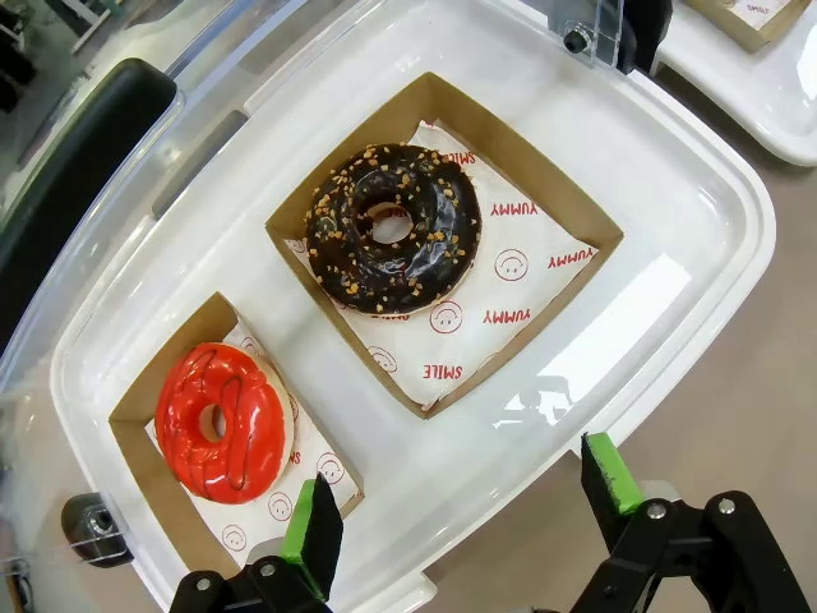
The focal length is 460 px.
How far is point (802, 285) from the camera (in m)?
0.201
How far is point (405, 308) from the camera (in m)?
0.228
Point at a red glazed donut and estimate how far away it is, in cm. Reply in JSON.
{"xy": [227, 471], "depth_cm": 22.8}
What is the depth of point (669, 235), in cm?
21.5
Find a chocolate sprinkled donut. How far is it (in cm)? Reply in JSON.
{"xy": [375, 277], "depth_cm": 22.5}
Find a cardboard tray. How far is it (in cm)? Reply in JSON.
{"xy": [432, 101], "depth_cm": 24.2}
